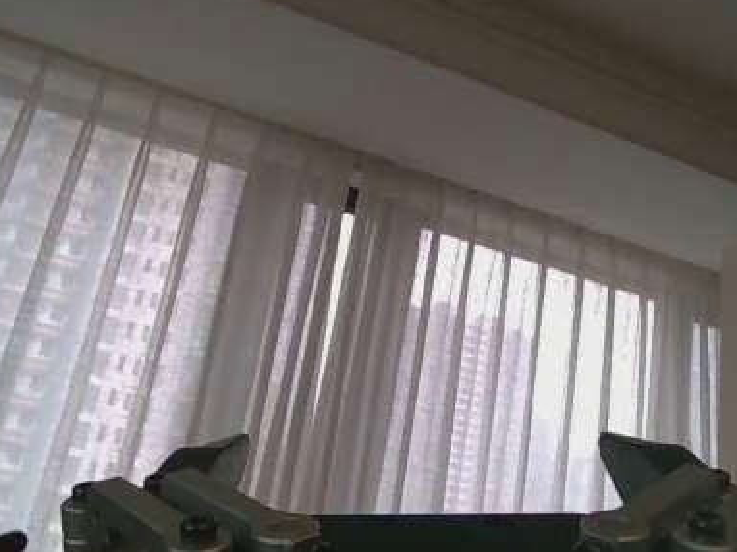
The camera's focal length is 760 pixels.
[request] What is the depth value of point 627,147? Reply in plain English.
[reply] It's about 2.23 metres away.
[request] Find the real distance, not the image one, between point 627,147 and point 658,60. Reply in plain English.
[reply] Somewhere around 0.27 metres.
[request] distance from camera to point 301,87? Reply in plain English.
[reply] Somewhere near 2.30 metres.
[request] Camera-to-point 591,43 range? Reply in plain English.
[reply] It's 2.16 metres away.
[request] What's nearer the camera in this picture, point 425,354 or point 682,16? Reply in plain English.
[reply] point 682,16
[request] From the camera, how far is point 89,219? Reply in plain English.
[reply] It's 2.45 metres away.
[request] How far into the scene is point 658,60, counting from the camera? Reply in plain English.
[reply] It's roughly 2.22 metres from the lens.
[request] Can you measure point 89,219 to point 301,87? Reply in plain English.
[reply] I get 0.80 metres.
